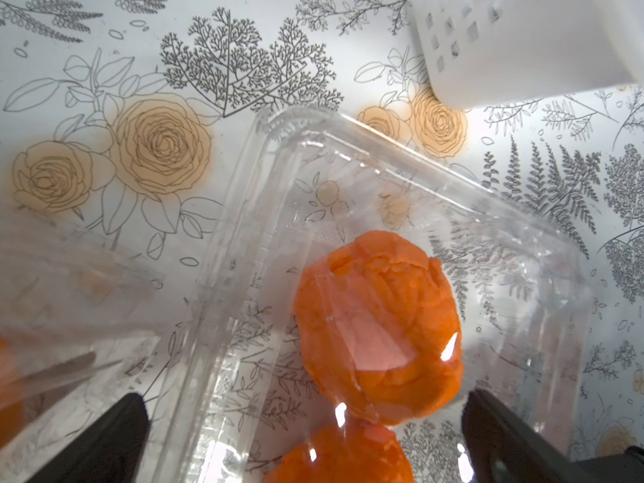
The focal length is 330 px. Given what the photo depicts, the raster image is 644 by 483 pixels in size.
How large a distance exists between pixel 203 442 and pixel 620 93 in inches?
13.36

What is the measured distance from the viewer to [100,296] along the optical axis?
0.12 meters

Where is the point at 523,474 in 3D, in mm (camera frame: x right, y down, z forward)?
(43, 47, 77)

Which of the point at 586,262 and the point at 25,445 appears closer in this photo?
the point at 25,445

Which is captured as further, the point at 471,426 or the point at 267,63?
the point at 267,63

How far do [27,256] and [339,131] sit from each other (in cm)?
14.0

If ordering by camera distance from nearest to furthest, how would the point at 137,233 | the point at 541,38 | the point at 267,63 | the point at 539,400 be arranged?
the point at 541,38 < the point at 137,233 < the point at 267,63 < the point at 539,400

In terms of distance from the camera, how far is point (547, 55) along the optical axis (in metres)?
0.11

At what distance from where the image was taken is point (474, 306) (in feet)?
0.63

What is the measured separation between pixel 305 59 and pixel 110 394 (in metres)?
0.16

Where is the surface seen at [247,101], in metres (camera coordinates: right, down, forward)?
(-0.035, -0.061, 0.146)

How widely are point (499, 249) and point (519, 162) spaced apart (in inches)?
2.13

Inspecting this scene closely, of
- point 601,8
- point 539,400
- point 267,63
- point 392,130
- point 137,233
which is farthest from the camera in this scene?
point 539,400

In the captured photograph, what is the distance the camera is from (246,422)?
0.475 ft

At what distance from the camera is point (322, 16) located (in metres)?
0.16

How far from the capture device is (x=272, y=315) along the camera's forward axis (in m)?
0.15

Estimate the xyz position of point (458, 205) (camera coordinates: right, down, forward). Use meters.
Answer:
(0.077, -0.020, 0.190)

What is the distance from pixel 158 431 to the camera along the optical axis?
13.2 centimetres

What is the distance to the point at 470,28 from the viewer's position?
13.5 centimetres

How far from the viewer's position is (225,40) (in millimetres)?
142

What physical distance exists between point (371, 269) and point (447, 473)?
12.6 centimetres

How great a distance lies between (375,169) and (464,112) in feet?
0.23

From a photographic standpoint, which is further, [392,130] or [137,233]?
[392,130]
